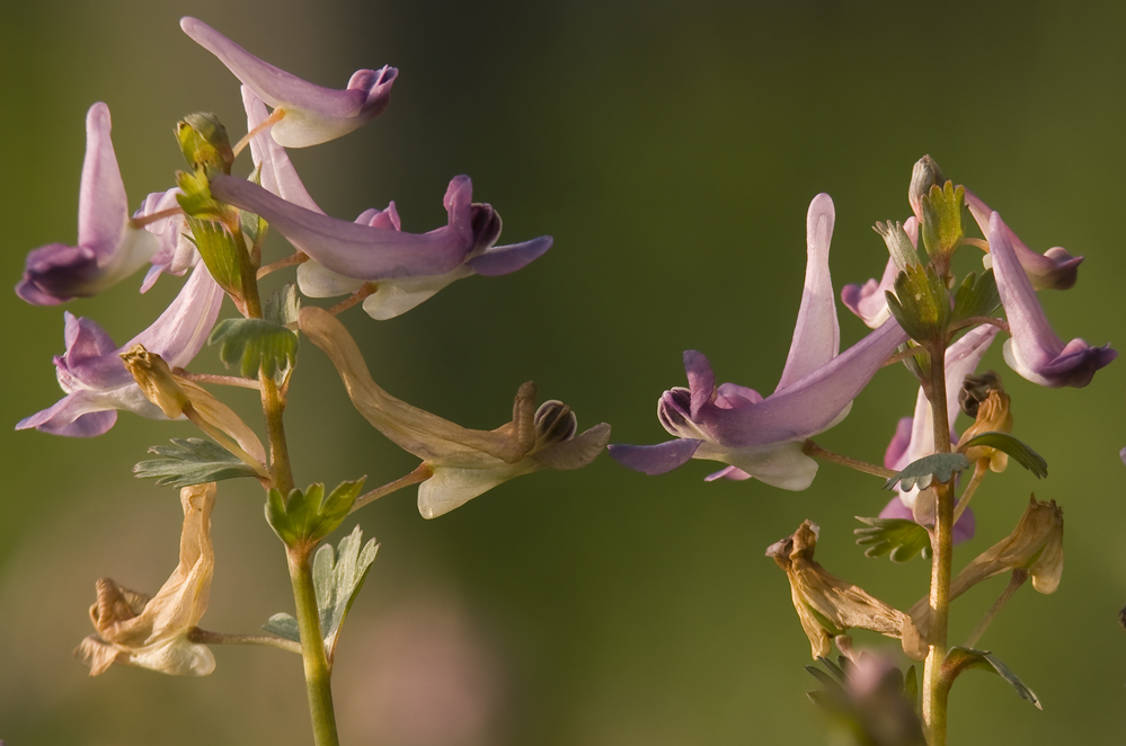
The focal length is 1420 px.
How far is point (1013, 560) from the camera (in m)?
0.10
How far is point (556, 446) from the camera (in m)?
0.10
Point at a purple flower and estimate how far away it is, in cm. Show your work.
Location: (374, 238)
Opposite edges: (212, 191), (530, 262)
Apparent size = √((530 − 212)² + (262 − 191)²) = 326 px
Real size ≈ 2.1 cm
Distance = focal length × real size ÷ apparent size = 1420 × 2.1 ÷ 326 = 9.1 cm
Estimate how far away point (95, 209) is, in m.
0.09
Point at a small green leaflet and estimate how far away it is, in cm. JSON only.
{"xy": [333, 587], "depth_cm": 9.9}
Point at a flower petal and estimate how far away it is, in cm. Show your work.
Location: (362, 239)
Opposite edges: (213, 194), (468, 250)
Apparent size = √((468 − 213)² + (250 − 194)²) = 261 px
Real size ≈ 1.7 cm
Distance = focal length × real size ÷ apparent size = 1420 × 1.7 ÷ 261 = 9.2 cm
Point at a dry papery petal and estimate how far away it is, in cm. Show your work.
Location: (165, 611)
Opposite edges: (97, 674), (214, 485)
Apparent size = √((214 − 97)² + (674 − 485)²) = 222 px
Real size ≈ 1.5 cm
Distance = focal length × real size ÷ apparent size = 1420 × 1.5 ÷ 222 = 9.6 cm
